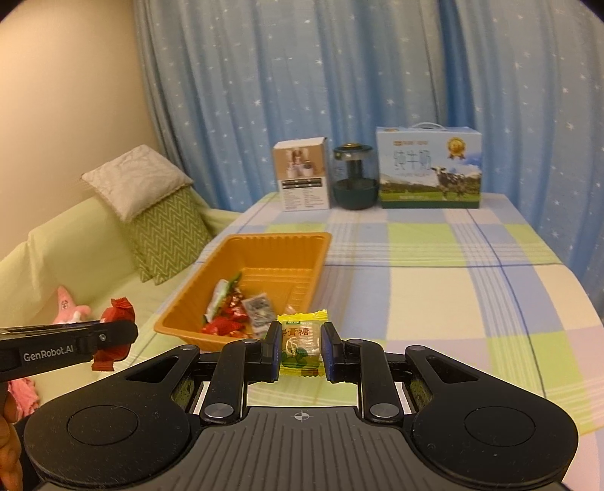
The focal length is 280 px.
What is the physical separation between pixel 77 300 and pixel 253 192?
105.9cm

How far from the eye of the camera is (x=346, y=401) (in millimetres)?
296

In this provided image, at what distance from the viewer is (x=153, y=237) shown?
1177 mm

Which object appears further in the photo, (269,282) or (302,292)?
(269,282)

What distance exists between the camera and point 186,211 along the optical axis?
130.3 centimetres

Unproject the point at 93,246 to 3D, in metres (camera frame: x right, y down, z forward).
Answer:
(-0.970, -0.073, 1.065)

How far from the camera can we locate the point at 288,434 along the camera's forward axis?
5.0 centimetres

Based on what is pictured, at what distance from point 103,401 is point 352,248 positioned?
547 millimetres

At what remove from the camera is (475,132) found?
1.795 ft

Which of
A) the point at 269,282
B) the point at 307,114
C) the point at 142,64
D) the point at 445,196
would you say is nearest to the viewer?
the point at 269,282

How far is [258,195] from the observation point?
139.6 centimetres

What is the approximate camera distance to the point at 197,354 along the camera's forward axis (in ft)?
0.285

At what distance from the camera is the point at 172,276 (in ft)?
4.078

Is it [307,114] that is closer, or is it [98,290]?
[307,114]

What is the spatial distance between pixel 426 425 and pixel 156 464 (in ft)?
0.182

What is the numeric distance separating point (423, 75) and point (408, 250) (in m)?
0.544

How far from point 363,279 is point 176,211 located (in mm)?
1084

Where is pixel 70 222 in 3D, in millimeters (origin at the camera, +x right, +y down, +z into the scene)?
(-1078, -182, 990)

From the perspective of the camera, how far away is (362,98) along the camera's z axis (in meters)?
0.850

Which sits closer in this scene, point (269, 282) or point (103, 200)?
point (269, 282)

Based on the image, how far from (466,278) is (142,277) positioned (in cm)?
133.1

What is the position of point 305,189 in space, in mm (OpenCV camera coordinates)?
(13, -194, 746)

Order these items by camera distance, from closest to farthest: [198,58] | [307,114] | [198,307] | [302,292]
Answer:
[198,307] → [302,292] → [307,114] → [198,58]
